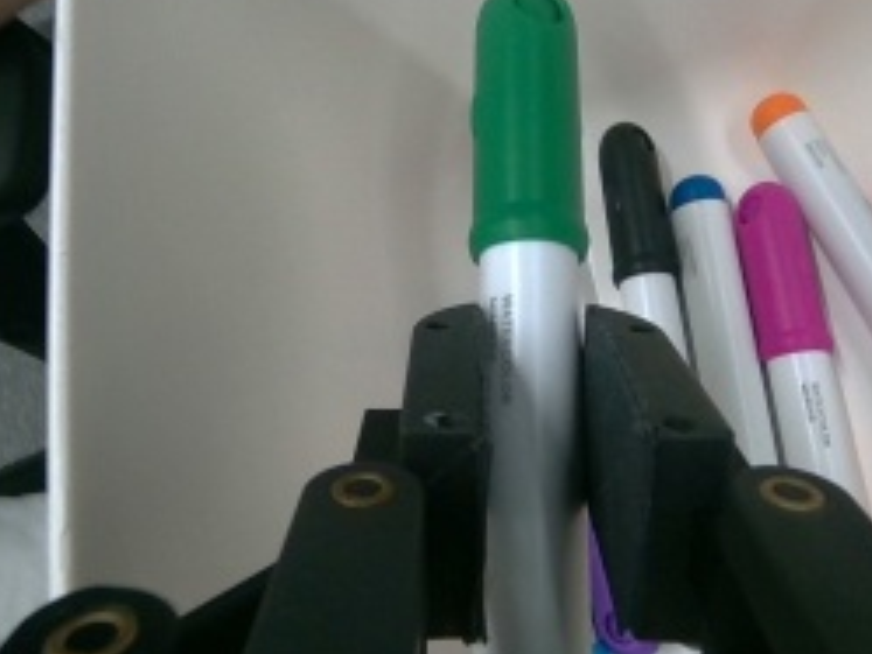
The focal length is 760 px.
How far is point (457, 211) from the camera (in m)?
0.203
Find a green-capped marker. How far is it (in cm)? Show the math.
Location: (527, 155)
Edge pixels: (471, 120), (579, 120)
Size in the image = 579 − 471 = 108 px
True size ≈ 1.6 cm
Depth = focal length × true size ÷ size in the image = 760 × 1.6 ÷ 108 = 11.3 cm
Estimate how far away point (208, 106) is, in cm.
12.0
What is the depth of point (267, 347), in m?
0.118
